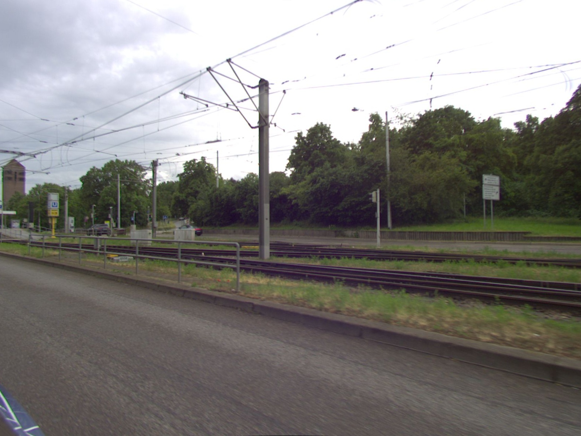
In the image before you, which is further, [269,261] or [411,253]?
[411,253]

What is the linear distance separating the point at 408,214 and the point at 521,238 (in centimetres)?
1030

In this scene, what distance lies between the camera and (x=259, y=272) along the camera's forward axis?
35.6 ft

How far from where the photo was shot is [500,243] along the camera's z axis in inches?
940

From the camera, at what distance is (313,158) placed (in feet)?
158

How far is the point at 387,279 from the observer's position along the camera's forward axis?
31.6ft

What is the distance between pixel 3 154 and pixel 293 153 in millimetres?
30258

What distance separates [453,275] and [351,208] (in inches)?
923

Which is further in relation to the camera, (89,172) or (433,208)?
(89,172)

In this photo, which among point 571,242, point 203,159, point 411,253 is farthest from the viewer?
point 203,159

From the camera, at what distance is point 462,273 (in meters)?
10.6

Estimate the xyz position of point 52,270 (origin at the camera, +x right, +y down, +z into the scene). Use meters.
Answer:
(-7.98, 1.71, 12.14)

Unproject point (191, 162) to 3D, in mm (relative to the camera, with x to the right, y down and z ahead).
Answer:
(-16830, -9116, 61480)

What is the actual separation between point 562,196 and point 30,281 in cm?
3490

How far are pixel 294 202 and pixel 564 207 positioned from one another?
24.0 metres

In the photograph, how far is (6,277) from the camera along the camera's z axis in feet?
35.1

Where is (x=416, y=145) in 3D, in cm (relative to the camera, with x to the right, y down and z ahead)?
(1443, -806, 4150)

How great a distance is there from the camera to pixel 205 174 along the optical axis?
60380mm

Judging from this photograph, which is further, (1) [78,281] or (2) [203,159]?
(2) [203,159]

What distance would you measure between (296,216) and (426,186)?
14.9m

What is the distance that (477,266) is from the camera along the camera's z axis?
40.0ft

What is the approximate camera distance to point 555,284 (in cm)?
808

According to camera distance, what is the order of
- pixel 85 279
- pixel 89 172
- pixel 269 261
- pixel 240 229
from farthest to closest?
pixel 89 172
pixel 240 229
pixel 269 261
pixel 85 279
